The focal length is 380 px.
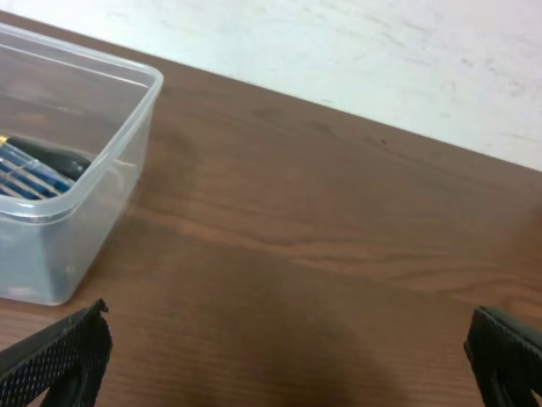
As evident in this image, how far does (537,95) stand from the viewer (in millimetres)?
568

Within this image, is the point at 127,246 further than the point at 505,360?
Yes

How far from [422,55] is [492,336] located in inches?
21.75

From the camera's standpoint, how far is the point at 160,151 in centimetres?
40.1

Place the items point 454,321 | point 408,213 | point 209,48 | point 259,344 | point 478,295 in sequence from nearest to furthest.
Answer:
point 259,344
point 454,321
point 478,295
point 408,213
point 209,48

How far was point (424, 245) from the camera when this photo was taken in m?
0.397

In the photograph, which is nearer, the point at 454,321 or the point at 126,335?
the point at 126,335

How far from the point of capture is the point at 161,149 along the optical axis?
1.330 ft

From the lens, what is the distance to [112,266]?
11.05 inches

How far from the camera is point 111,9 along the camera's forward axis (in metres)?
0.524

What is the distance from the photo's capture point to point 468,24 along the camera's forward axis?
0.513 meters

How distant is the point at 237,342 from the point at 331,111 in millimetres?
431

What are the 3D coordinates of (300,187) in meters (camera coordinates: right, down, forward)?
(0.033, -0.018, 0.418)

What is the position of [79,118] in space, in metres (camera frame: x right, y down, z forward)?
(-0.171, -0.076, 0.340)

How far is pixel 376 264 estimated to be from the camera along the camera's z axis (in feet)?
1.163

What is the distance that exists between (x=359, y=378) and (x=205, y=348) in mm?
110

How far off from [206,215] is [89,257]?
0.106 m

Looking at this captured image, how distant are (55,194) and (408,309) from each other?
1.004 feet

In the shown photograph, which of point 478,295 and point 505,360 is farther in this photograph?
point 478,295

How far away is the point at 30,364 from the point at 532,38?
669 mm

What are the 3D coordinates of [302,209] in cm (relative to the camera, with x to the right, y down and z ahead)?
(3.4, 0.6, 39.0)

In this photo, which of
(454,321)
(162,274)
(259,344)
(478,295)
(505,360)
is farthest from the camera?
(478,295)

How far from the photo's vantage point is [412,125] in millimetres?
613
